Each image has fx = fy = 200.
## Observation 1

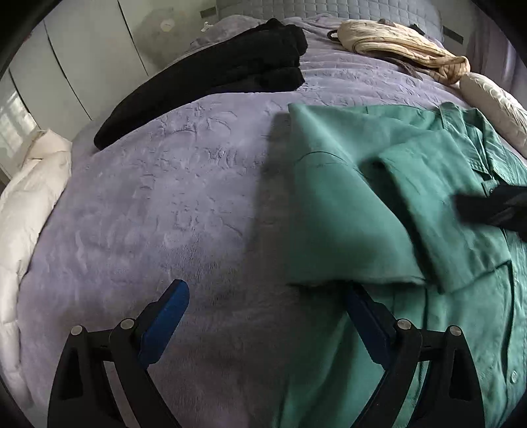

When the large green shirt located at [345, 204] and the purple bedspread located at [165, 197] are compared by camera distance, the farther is the purple bedspread.
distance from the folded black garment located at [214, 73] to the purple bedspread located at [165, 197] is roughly 25.3 centimeters
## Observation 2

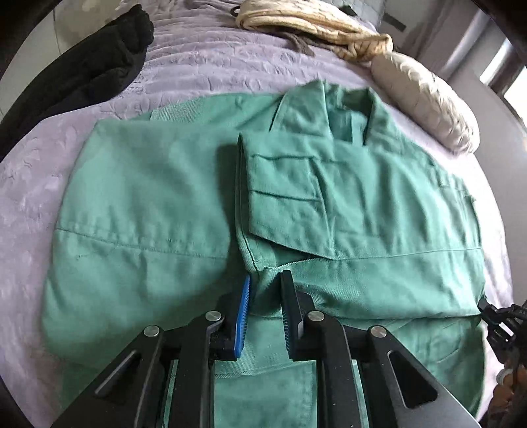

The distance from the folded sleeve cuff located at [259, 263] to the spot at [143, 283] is 8.1 centimeters.
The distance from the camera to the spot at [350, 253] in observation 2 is 15.0 centimeters.
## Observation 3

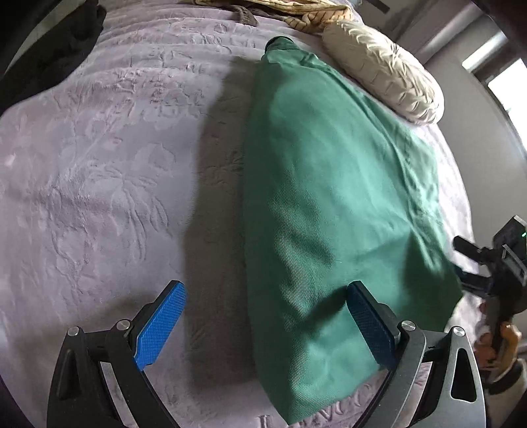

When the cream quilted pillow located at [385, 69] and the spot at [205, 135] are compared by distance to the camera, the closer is the spot at [205, 135].
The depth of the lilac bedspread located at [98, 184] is 15.9 centimeters.
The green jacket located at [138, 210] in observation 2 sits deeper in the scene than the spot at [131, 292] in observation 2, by 2.3 centimeters.
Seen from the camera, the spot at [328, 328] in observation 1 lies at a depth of 11.6 centimeters.
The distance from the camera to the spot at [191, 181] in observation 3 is 18.9 centimeters.
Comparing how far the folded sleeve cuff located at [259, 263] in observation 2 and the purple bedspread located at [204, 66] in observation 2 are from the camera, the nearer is the folded sleeve cuff.
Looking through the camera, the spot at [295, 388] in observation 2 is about 11.5 centimeters away.
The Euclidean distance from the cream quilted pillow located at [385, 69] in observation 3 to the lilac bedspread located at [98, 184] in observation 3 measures 51.6 centimeters.
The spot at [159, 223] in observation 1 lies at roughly 18.5 centimeters from the camera.
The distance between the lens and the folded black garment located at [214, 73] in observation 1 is 28.2 centimeters.
